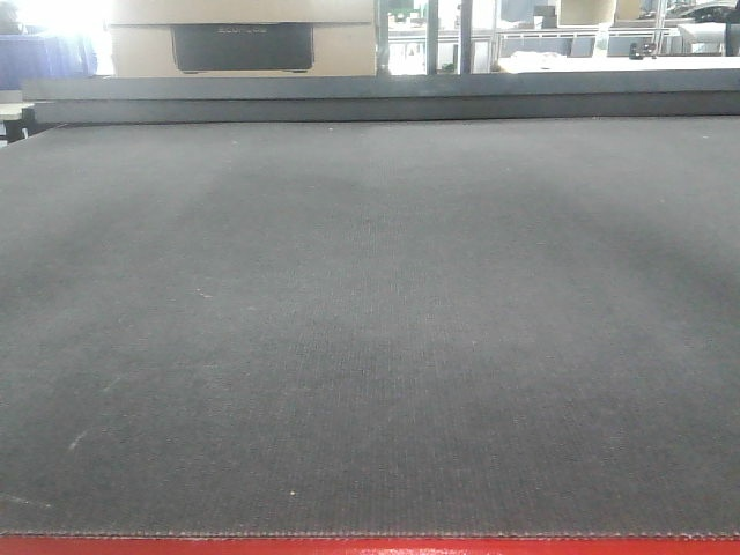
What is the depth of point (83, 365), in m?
0.33
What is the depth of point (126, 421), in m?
0.29
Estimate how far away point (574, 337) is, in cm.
35.6
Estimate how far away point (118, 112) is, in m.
1.07
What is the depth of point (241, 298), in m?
0.41
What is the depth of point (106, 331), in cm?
37.0
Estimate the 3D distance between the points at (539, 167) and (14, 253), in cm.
58.6
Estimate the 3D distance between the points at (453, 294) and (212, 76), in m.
0.81
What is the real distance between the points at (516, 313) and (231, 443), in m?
0.21
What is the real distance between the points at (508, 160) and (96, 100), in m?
0.76
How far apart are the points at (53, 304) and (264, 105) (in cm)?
72.4
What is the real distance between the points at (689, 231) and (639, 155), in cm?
29.4
